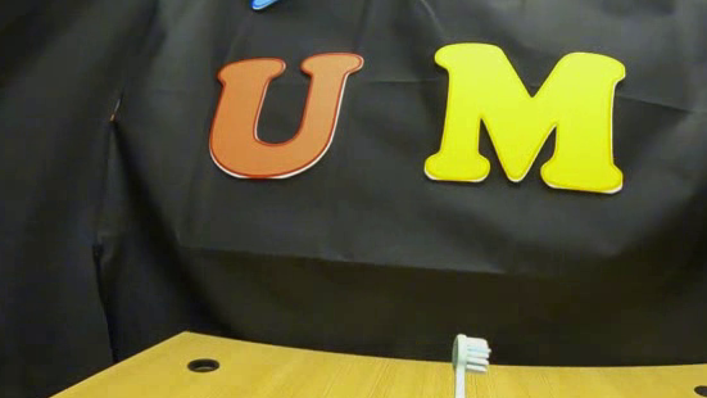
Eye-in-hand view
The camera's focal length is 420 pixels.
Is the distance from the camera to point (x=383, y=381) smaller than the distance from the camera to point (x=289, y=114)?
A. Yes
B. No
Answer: A
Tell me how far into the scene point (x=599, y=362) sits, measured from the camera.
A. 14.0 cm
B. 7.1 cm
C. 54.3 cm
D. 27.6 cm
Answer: C
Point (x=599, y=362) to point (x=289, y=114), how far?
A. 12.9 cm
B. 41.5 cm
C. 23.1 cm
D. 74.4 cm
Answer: D
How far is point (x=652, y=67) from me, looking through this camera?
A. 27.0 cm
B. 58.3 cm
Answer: B
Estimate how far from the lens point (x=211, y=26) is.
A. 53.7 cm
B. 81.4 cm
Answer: B
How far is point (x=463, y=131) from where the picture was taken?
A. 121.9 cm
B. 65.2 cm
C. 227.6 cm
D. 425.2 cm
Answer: B
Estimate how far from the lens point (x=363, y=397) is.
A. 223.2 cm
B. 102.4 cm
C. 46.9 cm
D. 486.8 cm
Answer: C
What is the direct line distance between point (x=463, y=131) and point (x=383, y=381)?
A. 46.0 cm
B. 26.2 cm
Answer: A
